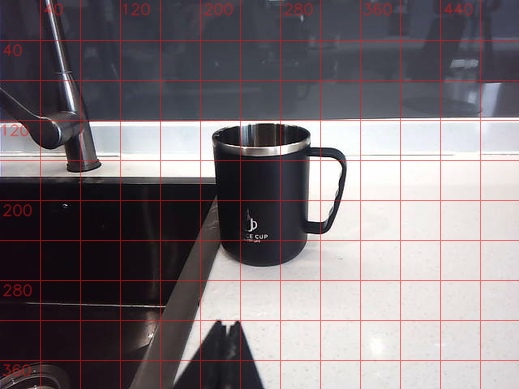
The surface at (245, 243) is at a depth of 31 centimetres.
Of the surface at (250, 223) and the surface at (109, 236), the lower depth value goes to the surface at (250, 223).
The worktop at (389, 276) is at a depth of 31 centimetres.
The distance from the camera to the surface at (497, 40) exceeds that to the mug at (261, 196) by 26 centimetres.
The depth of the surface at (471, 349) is 24 centimetres.
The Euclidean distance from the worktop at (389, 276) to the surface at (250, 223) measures 12 centimetres.
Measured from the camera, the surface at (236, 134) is 33 centimetres away.
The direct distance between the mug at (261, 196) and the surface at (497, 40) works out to 49 centimetres.
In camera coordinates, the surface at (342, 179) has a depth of 31 centimetres.
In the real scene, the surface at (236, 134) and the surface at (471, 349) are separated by 24 centimetres, point to point.
